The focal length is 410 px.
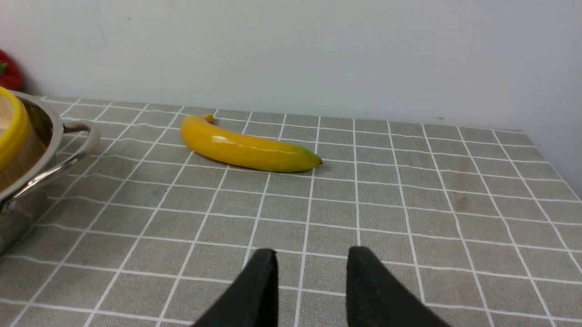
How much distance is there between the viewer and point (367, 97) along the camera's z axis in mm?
566

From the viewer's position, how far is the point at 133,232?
365mm

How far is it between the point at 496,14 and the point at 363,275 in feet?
1.623

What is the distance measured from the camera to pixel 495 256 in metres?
0.356

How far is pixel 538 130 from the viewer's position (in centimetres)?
57.0

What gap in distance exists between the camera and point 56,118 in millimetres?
377

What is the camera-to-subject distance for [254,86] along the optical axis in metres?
0.569

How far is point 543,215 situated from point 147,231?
14.72 inches

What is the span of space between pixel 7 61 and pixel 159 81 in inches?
8.10

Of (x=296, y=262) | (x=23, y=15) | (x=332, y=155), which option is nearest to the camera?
(x=296, y=262)

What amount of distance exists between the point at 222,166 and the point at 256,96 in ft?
0.515

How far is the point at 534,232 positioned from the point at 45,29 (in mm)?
625

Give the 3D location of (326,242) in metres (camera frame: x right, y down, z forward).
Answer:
(0.023, 0.063, 0.363)

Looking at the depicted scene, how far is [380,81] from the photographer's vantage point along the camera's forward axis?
550mm

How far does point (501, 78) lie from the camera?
53.3 cm

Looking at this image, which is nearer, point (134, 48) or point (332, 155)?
point (332, 155)

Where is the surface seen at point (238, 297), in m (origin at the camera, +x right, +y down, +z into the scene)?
(-0.013, 0.027, 0.087)

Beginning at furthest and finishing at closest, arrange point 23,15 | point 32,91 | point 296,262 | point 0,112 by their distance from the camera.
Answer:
1. point 32,91
2. point 23,15
3. point 0,112
4. point 296,262

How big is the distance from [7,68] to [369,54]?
19.06 inches

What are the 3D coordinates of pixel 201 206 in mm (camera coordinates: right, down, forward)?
(-95, 35, 398)

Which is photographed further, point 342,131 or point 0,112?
point 342,131

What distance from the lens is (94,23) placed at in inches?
21.08

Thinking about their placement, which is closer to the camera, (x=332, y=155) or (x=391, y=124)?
(x=332, y=155)
